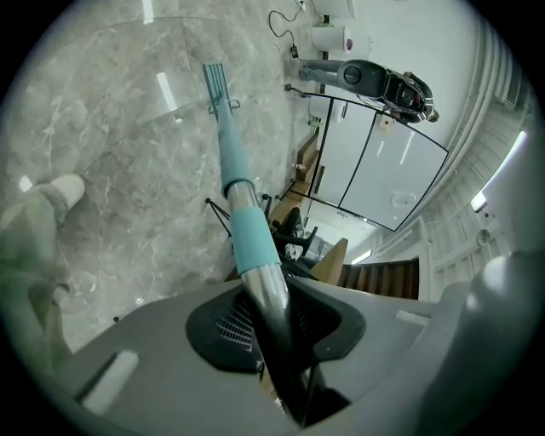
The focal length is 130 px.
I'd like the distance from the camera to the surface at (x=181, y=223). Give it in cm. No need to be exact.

58cm

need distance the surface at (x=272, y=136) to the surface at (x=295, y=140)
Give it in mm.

634mm

